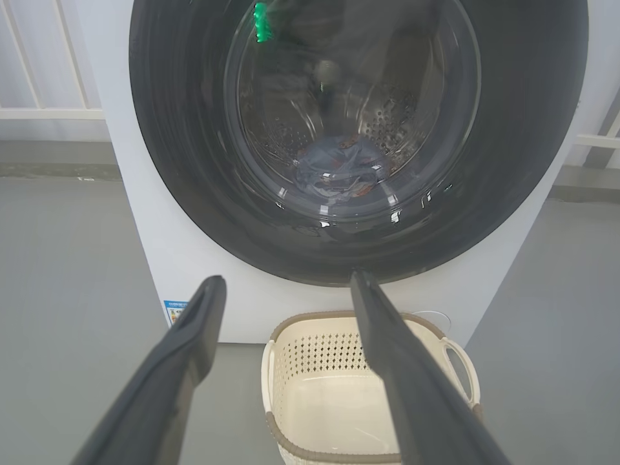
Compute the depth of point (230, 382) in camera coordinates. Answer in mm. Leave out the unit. 552
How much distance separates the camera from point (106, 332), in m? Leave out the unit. 0.609
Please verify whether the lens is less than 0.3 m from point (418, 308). No.
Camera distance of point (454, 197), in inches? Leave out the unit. 15.7
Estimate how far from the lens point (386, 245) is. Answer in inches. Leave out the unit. 16.9
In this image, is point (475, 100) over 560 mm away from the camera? No.
